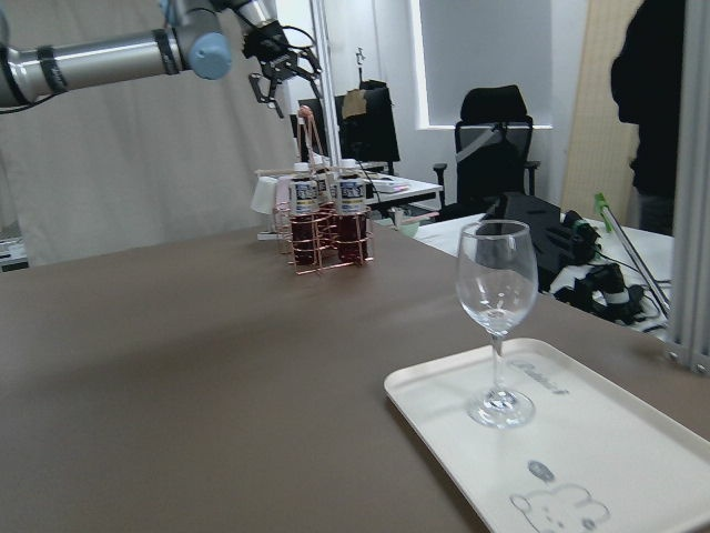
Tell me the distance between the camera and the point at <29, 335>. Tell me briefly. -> Roughly 90.2 centimetres from the viewpoint.
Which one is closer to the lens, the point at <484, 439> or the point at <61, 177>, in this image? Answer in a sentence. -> The point at <484, 439> is nearer.
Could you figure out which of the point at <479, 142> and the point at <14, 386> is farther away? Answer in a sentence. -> I think the point at <479, 142>.
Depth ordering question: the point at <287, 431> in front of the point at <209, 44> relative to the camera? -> yes
